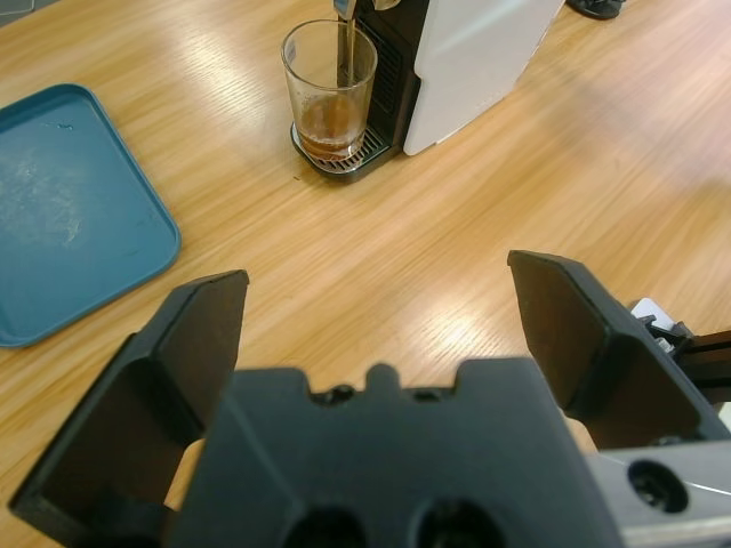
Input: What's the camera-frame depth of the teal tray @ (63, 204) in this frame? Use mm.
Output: It's 304 mm away.
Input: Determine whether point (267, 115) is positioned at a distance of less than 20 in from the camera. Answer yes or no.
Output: yes
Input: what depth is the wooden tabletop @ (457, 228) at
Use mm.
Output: 355 mm or so.
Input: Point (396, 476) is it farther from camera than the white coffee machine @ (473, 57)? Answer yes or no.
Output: no
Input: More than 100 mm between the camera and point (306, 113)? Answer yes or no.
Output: yes
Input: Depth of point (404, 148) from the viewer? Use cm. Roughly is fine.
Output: Looks like 36 cm.
